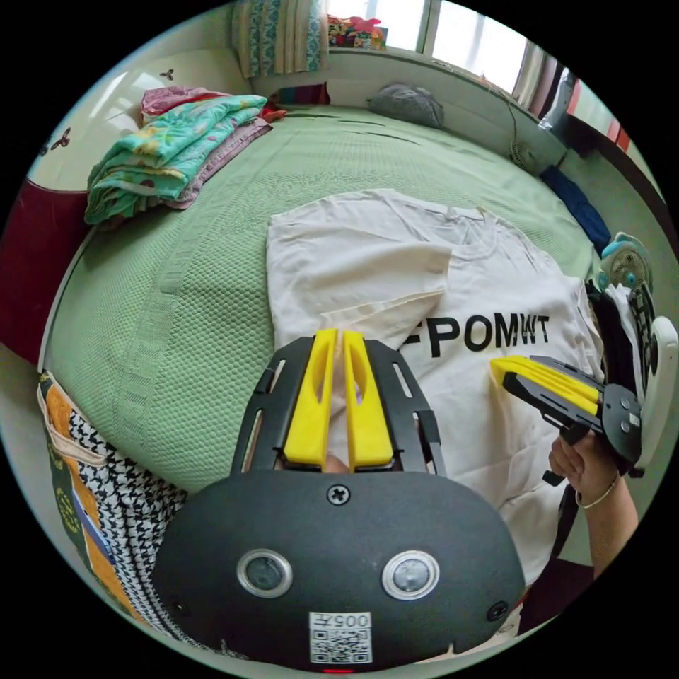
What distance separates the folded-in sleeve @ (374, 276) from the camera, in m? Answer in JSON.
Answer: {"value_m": 0.201}
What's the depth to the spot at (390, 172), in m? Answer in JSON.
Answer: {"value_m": 0.295}
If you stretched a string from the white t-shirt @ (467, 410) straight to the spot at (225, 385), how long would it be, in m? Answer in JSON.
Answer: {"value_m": 0.253}
